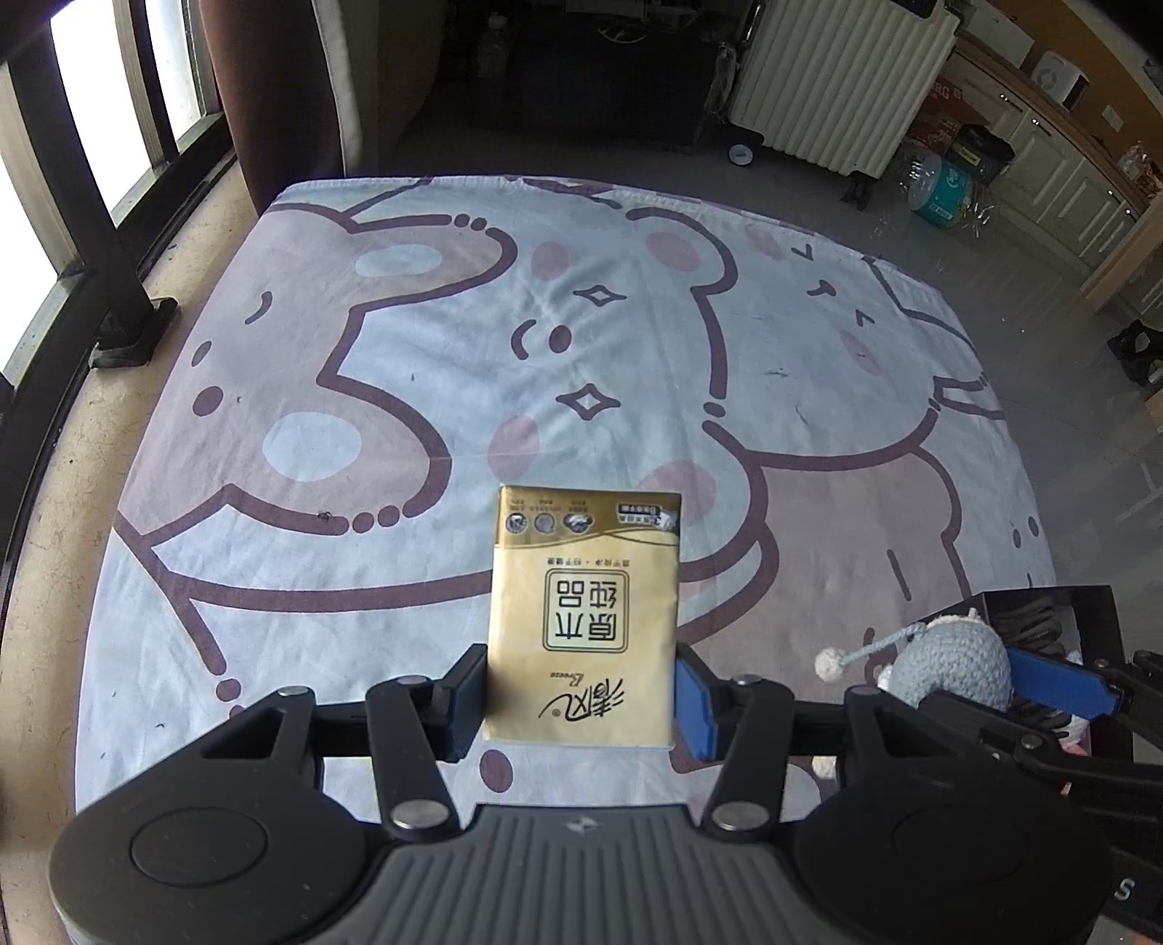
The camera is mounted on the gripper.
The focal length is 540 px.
**Question:** Nearer to camera: the cartoon-print cloth, or the yellow rectangular tissue pack? Answer in JSON.
**Answer:** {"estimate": "yellow rectangular tissue pack"}

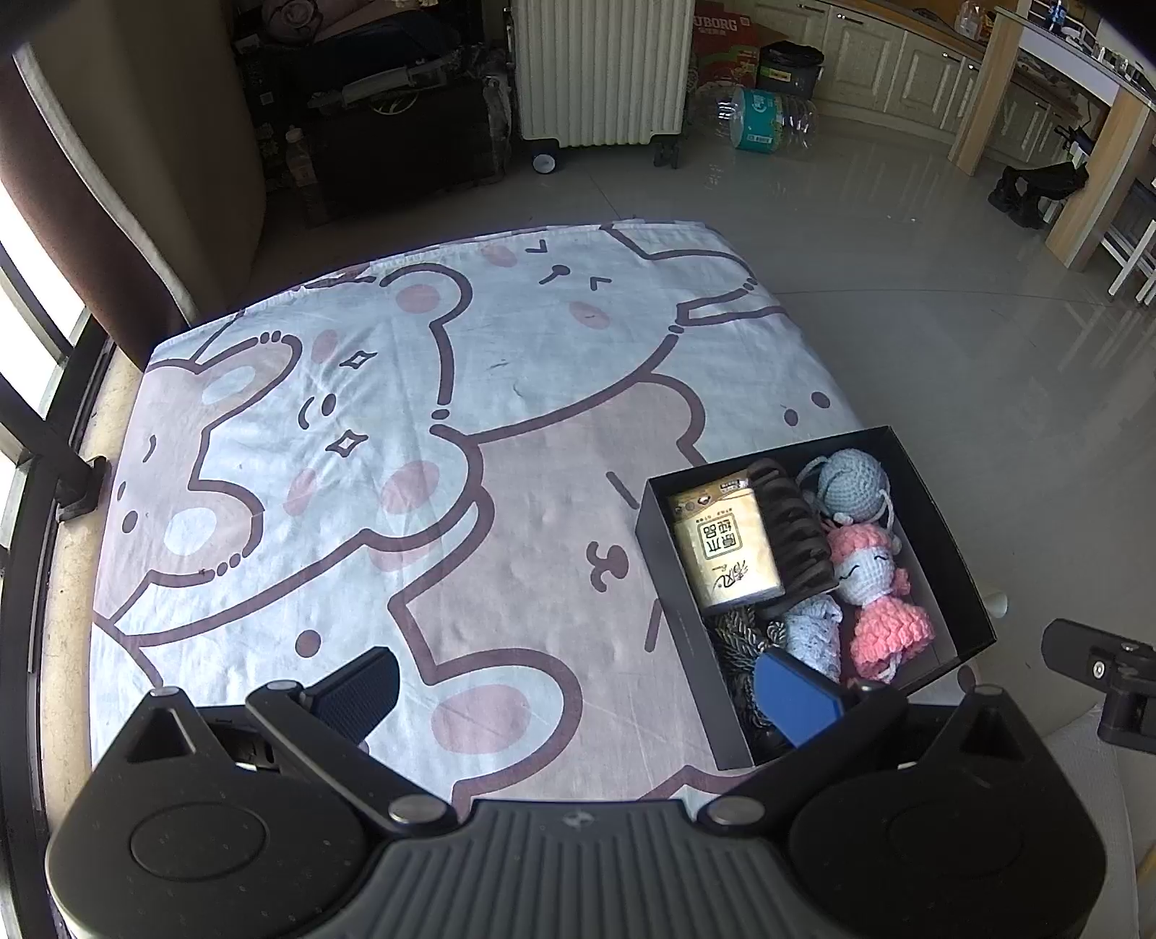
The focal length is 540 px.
**Question:** Nearer to camera: the pink crochet doll, or the bear-print cloth? Answer in JSON.
**Answer:** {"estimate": "pink crochet doll"}

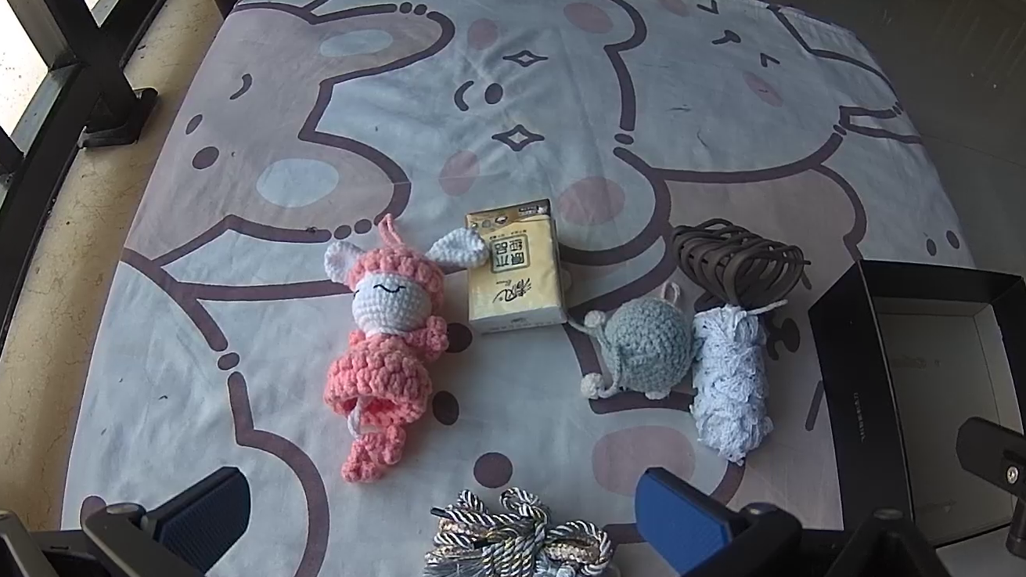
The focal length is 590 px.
**Question:** Nearer to camera: the box near (515, 290), or the cartoon-print cloth? Answer in JSON.
**Answer:** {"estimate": "box"}

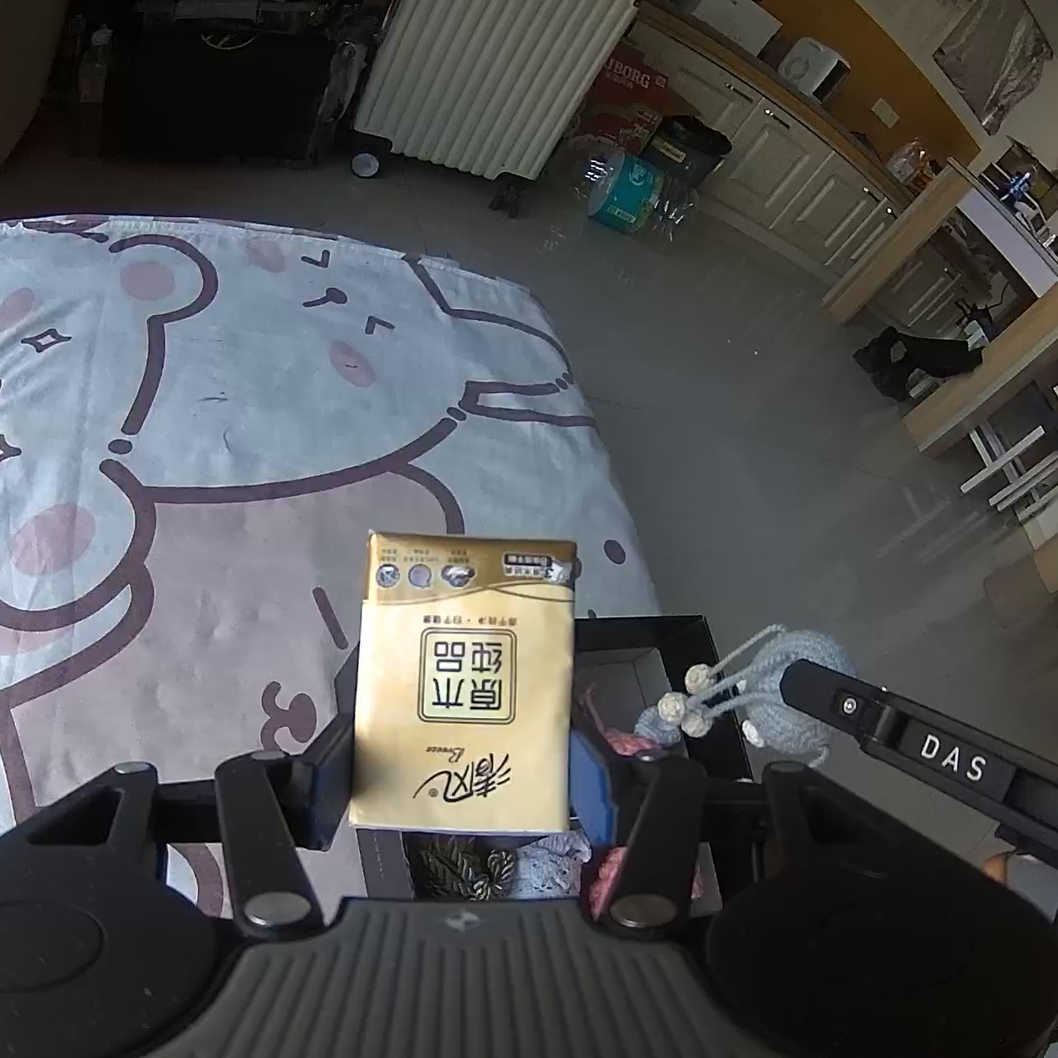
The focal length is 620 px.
**Question:** Nearer to camera: the tan packet, or the grey-blue crochet toy? Answer in JSON.
**Answer:** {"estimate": "tan packet"}

